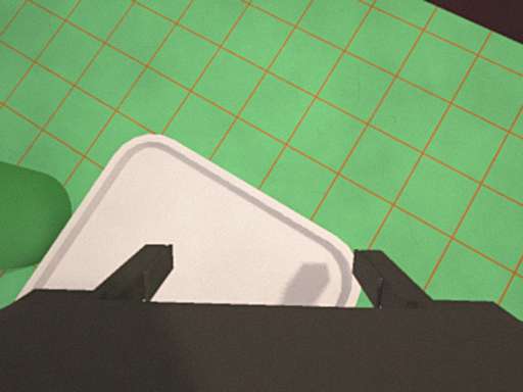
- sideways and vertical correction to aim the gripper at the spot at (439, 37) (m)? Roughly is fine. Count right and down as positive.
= [+0.12, -0.13]
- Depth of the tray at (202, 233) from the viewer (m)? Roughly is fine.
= 0.18
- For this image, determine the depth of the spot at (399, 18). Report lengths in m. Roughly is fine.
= 0.20
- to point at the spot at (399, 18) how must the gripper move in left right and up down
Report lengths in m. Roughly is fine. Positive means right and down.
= [+0.10, -0.14]
